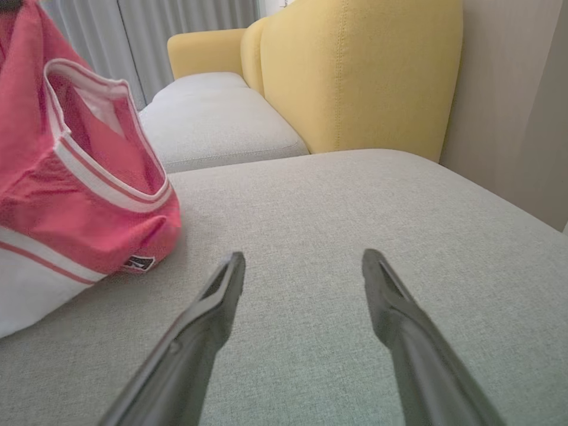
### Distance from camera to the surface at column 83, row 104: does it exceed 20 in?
no

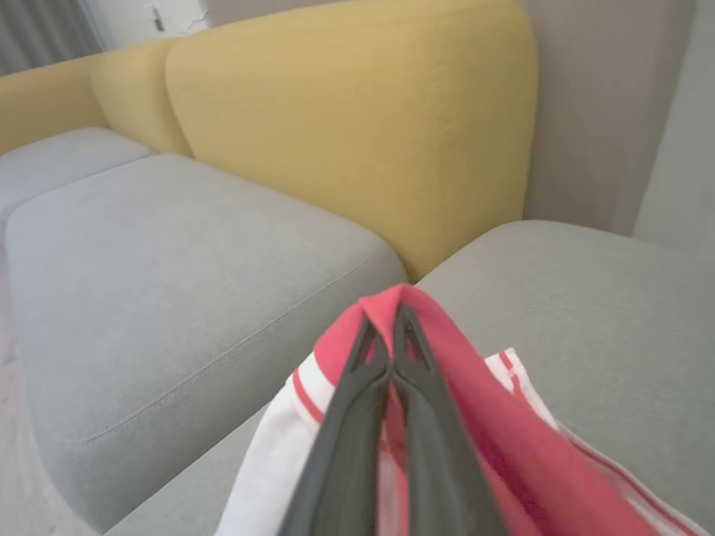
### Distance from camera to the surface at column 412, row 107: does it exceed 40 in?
no

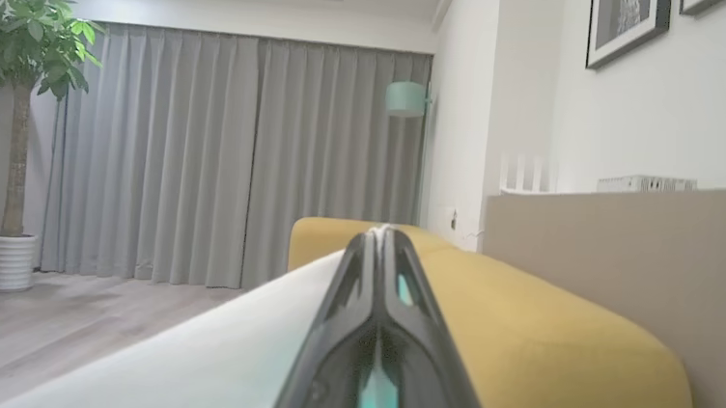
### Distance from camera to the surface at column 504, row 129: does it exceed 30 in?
yes

